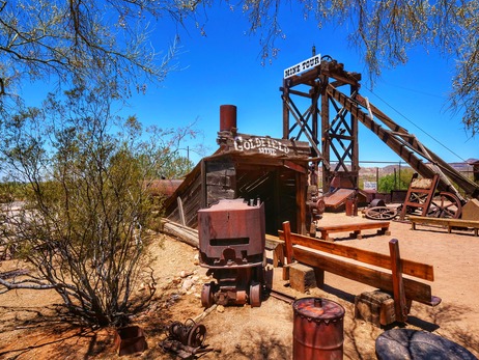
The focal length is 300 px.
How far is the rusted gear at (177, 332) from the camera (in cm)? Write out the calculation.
Edges: (177, 321), (177, 341)
Actual size ≈ 24.3 cm
Apparent size = 341 - 321 = 20 px
Depth = focal length · actual size / apparent size = 300 · 24.3 / 20 = 364.5 cm
